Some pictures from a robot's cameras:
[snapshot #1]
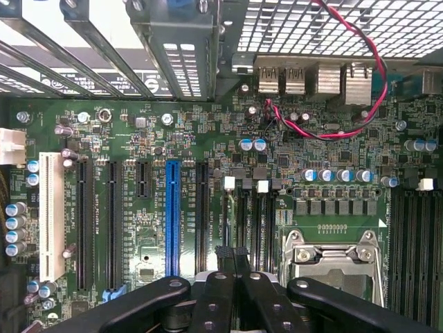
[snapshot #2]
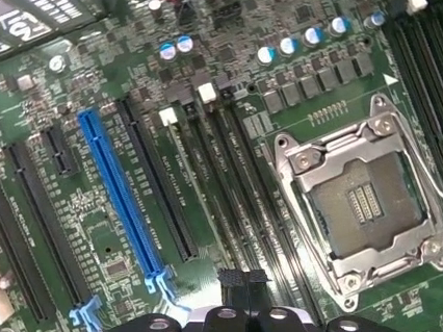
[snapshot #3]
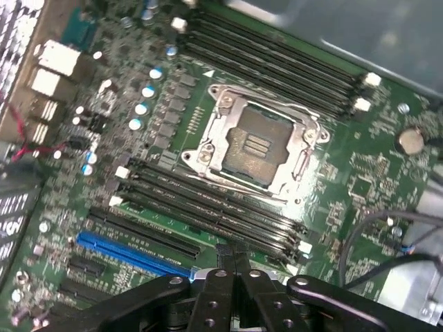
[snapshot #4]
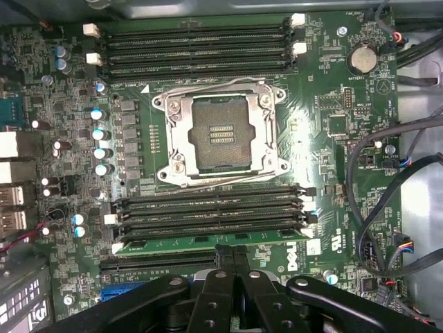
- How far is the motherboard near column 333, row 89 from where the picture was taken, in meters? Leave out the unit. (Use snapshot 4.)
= 0.214
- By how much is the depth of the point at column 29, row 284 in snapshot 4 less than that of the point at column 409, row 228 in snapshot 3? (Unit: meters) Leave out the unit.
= 0.031
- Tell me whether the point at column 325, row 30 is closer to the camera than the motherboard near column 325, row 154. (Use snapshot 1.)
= yes
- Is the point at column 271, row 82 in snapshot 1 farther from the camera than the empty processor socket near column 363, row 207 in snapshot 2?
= no
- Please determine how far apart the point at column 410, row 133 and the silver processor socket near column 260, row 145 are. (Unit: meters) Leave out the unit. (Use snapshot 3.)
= 0.121
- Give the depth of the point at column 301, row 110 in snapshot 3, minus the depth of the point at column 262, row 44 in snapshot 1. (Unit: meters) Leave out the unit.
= 0.068
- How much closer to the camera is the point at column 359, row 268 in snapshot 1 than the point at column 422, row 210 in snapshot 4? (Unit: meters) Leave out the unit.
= 0.044
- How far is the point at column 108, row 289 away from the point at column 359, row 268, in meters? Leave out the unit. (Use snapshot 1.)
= 0.178
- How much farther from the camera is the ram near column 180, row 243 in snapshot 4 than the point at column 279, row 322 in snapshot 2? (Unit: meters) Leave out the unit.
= 0.090
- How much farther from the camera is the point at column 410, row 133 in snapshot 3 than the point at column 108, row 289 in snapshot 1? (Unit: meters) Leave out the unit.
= 0.029
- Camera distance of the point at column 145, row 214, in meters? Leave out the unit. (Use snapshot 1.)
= 0.194
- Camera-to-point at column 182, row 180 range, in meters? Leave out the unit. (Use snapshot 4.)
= 0.211
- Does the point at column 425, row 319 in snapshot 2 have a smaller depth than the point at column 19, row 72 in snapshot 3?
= no
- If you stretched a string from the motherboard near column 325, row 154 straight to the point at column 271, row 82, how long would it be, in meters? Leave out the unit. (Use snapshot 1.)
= 0.066
